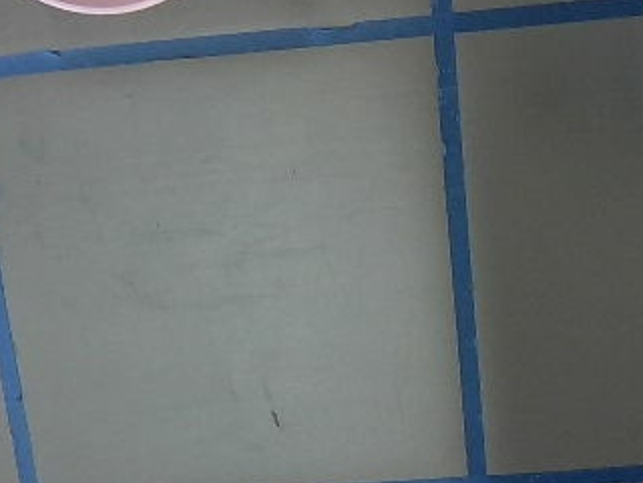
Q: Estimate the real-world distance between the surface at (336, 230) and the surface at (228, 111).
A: Approximately 79 mm.
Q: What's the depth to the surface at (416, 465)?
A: Approximately 488 mm.
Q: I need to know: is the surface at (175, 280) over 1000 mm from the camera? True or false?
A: False.
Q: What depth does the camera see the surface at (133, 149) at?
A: Approximately 464 mm.
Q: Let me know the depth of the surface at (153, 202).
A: Approximately 469 mm.
